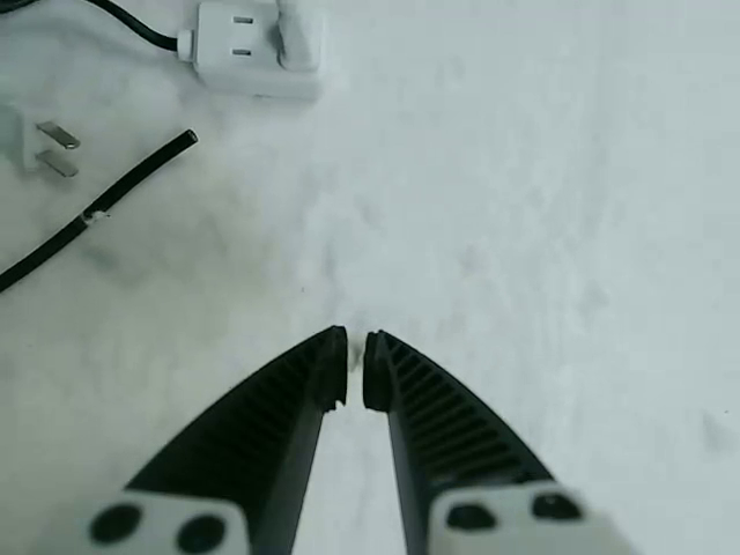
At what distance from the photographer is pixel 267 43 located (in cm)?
19.1

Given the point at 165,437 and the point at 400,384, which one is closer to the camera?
the point at 400,384

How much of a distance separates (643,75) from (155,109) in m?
0.197

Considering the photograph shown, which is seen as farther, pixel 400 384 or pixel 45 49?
pixel 45 49

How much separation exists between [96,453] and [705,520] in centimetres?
24.2

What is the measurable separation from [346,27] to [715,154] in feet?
0.520

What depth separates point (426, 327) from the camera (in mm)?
209

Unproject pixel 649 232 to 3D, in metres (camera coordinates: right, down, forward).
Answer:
(0.115, -0.015, 0.213)

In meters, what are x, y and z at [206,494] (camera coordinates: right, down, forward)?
(-0.024, 0.034, 0.080)

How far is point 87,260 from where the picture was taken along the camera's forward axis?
20.7cm

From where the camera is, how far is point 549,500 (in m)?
0.078

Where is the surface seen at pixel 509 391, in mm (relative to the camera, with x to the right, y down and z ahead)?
(58, 48, 209)

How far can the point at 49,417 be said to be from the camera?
0.204 m

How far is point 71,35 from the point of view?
0.209m

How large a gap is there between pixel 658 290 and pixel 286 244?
15.0cm

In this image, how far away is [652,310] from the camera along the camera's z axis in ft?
0.694

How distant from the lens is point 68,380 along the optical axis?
20.5cm

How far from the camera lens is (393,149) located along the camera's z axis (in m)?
0.211

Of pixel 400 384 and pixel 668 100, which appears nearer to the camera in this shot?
pixel 400 384

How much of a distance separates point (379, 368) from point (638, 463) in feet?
0.479

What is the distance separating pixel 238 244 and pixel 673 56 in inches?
7.59
